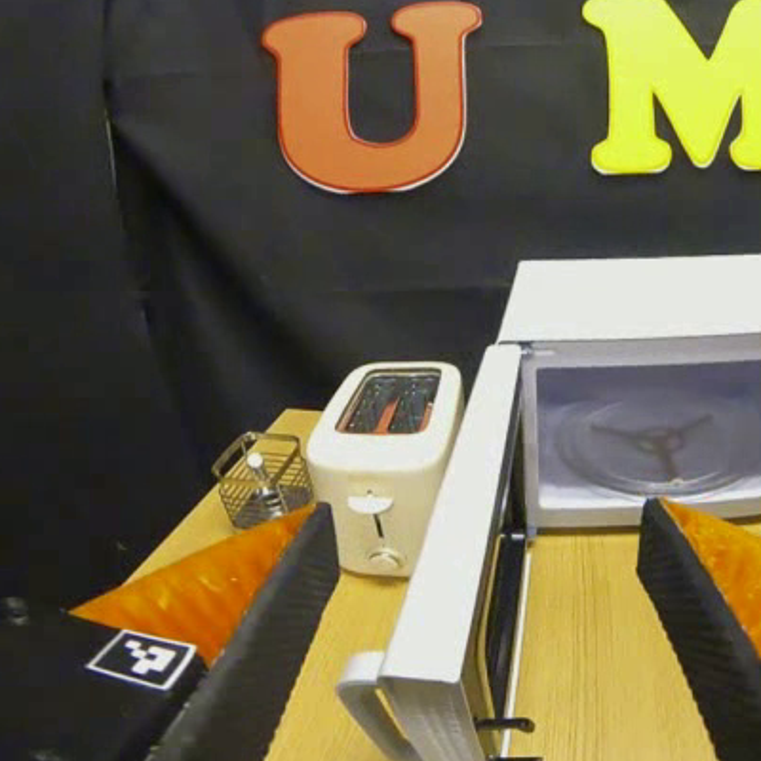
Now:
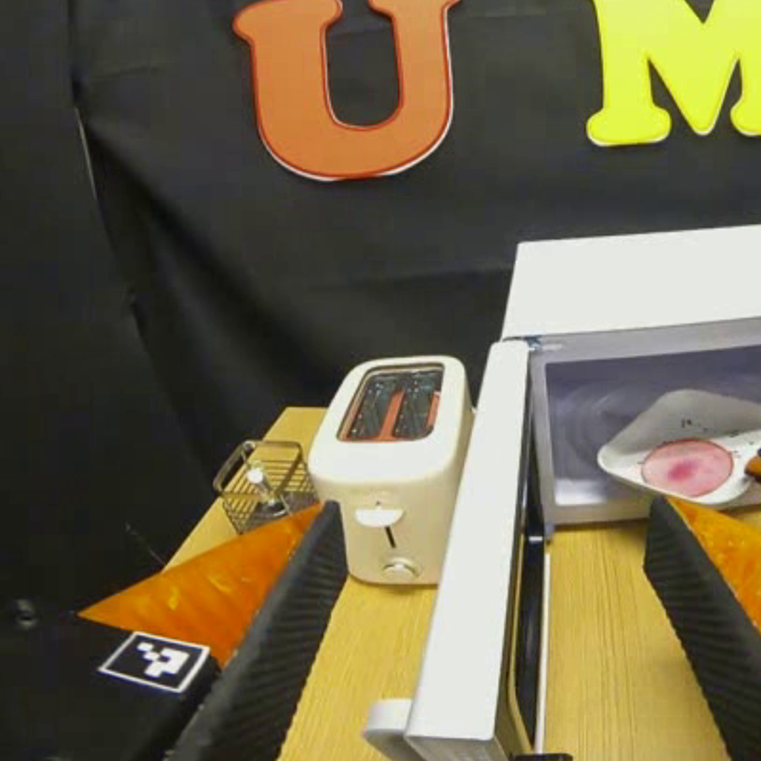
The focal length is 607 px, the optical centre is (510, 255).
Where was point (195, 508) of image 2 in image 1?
[191, 497]
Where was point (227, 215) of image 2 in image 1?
[242, 220]
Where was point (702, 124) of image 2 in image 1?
[702, 157]
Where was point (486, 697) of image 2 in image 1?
[455, 650]
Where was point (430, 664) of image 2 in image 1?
[403, 619]
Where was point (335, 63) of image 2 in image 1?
[356, 81]
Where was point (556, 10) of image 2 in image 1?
[569, 41]
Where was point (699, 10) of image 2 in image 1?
[704, 47]
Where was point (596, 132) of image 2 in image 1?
[600, 160]
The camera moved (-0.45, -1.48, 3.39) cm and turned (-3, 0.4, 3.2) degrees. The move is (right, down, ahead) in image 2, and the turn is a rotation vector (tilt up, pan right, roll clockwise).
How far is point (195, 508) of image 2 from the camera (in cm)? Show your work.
Match in image 1: (191, 497)
Lens distortion: too large to triangulate
Depth: about 79.3 cm
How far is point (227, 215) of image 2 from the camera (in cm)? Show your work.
Match in image 1: (242, 220)
Lens distortion: too large to triangulate
Depth: about 74.5 cm
